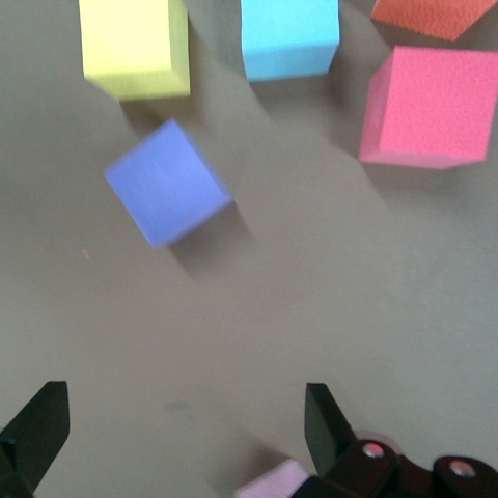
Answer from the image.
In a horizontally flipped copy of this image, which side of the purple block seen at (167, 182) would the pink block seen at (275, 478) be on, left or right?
left
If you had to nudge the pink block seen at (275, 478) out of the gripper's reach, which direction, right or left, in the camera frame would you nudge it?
right
